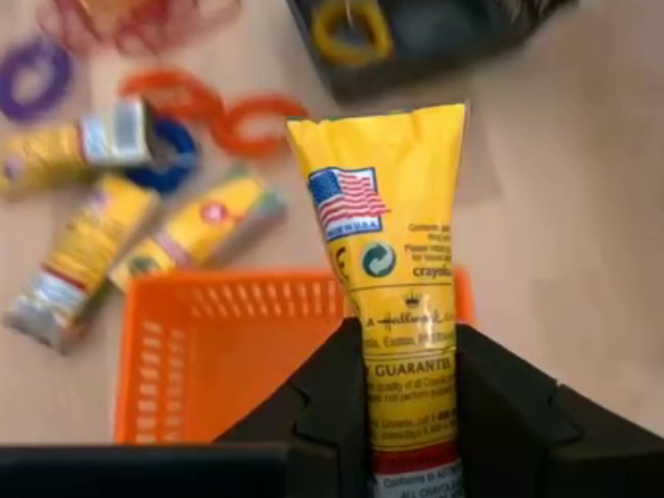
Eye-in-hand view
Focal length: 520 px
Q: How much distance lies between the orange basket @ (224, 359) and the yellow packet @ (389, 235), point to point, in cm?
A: 20.3 centimetres
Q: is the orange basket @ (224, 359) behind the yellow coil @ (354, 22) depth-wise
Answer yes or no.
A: no
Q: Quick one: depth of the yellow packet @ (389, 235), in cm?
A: 9.2 centimetres
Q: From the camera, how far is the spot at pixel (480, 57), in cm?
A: 32.1 centimetres
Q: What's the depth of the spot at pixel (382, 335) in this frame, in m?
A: 0.088 metres
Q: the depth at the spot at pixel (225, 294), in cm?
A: 24.6 centimetres
